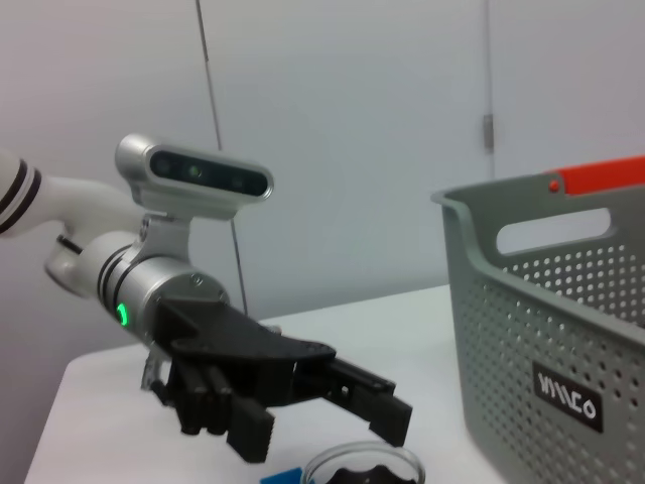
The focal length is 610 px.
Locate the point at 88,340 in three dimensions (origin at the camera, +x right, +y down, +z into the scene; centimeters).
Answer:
(-32.1, 12.7, 82.2)

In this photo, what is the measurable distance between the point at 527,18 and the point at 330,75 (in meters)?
0.260

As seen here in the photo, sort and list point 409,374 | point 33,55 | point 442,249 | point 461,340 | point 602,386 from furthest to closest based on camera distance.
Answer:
1. point 442,249
2. point 33,55
3. point 409,374
4. point 461,340
5. point 602,386

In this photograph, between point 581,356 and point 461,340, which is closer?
point 581,356

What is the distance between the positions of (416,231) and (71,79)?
484 mm

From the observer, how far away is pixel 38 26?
28.37 inches

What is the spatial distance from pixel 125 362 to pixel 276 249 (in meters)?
0.241

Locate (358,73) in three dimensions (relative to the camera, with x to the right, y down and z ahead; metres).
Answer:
(0.039, -0.223, 0.791)

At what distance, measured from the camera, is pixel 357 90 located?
2.612 ft

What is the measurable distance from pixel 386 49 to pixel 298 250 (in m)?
0.287

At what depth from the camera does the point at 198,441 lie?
1.718 feet

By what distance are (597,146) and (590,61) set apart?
11.7cm

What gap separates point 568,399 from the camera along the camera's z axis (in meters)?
0.332

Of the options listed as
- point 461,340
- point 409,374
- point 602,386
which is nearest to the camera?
point 602,386

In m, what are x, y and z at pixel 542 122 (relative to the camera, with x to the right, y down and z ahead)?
(0.291, -0.167, 0.836)

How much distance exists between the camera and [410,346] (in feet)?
2.166

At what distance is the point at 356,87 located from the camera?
79.5cm

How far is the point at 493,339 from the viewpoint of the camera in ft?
1.318

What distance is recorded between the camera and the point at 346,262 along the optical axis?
2.798 ft

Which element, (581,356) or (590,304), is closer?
(581,356)

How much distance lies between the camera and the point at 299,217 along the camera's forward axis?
0.824 meters

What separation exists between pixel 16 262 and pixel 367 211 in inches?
18.07
